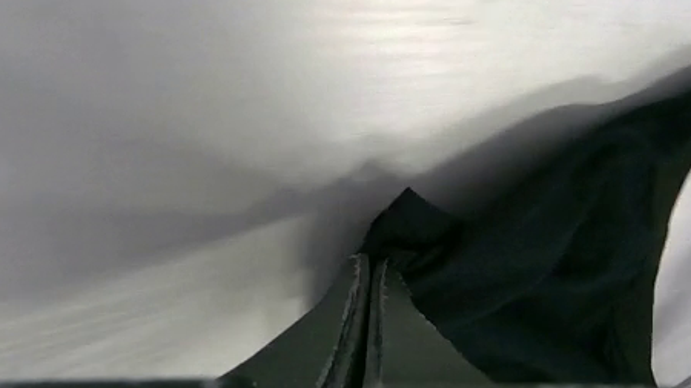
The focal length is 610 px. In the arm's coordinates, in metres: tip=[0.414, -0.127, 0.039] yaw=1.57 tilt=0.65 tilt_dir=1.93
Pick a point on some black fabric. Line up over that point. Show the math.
Black fabric: at (535, 284)
Where the gripper would land: (324, 211)
Offset right in the picture ≈ 0.072 m
Offset up in the picture ≈ -0.055 m
Picture right, in the arm's axes = (cos(yaw), sin(yaw)) = (cos(1.57), sin(1.57)) = (0.001, 1.000)
Picture up, in the arm's axes = (-sin(yaw), cos(yaw)) = (-1.000, 0.001)
Move = offset right × picture right + offset up × picture up = 0.072 × (0.001, 1.000) + (-0.055) × (-1.000, 0.001) = (0.055, 0.072) m
Target = tip + move = (0.414, -0.127) + (0.055, 0.072) = (0.469, -0.055) m
Distance to move = √(0.055² + 0.072²) = 0.091 m
Lined up already (within 0.02 m)? 0.091 ≥ 0.02, so no
